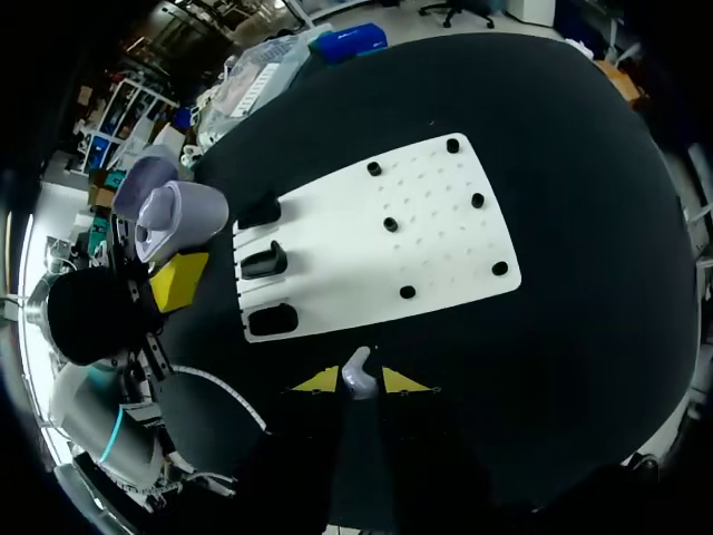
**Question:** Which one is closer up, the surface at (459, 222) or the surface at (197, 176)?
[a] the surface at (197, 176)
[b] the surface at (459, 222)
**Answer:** b

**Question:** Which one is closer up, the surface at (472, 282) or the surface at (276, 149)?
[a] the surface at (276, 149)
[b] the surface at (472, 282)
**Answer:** b

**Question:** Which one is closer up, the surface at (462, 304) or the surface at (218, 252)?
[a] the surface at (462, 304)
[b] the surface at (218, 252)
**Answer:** a

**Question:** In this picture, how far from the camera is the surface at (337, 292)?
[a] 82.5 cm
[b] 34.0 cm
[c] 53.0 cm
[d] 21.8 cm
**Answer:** d

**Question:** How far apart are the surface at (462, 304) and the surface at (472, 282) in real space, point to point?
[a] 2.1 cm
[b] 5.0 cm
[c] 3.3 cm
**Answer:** a

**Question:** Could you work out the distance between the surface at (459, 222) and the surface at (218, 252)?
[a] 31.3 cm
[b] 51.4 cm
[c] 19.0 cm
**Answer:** a

